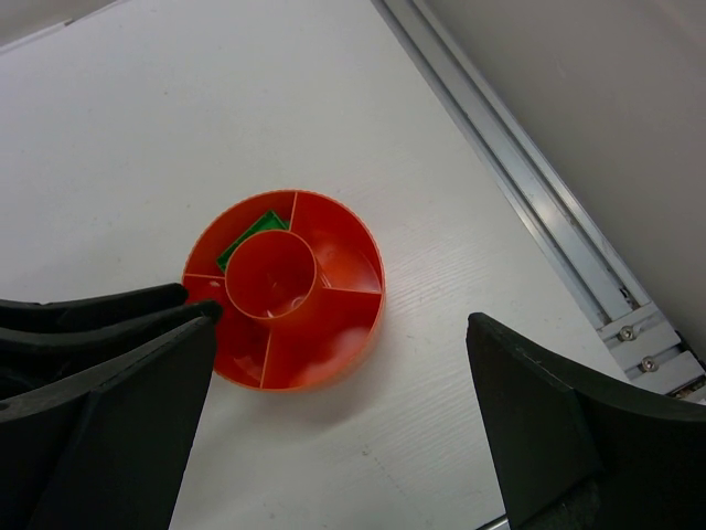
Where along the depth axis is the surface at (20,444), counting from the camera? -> ~6.3 cm
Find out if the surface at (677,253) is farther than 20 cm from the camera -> yep
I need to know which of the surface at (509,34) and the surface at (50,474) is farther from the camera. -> the surface at (509,34)
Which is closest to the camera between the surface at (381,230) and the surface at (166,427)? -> the surface at (166,427)
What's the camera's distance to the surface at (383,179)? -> ~43.3 cm
